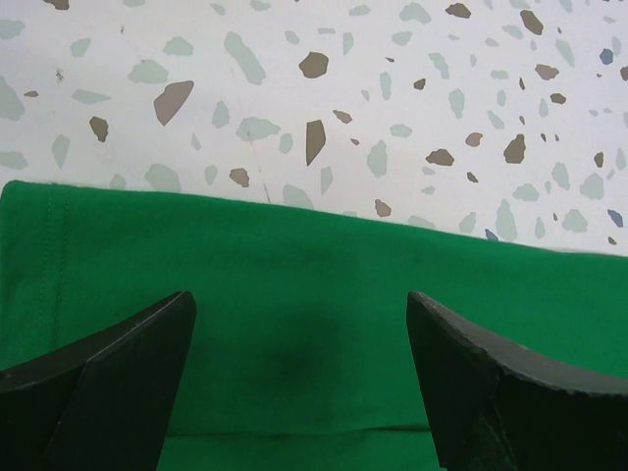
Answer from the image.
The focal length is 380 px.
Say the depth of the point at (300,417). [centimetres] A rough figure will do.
Depth: 18 centimetres.
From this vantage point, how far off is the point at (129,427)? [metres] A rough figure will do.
Depth: 0.10 metres.
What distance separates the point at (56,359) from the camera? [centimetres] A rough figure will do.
It's 8 centimetres away.
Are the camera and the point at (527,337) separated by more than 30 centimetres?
No.
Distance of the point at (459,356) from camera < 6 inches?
Yes.
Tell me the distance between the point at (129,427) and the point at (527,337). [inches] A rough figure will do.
approx 8 inches
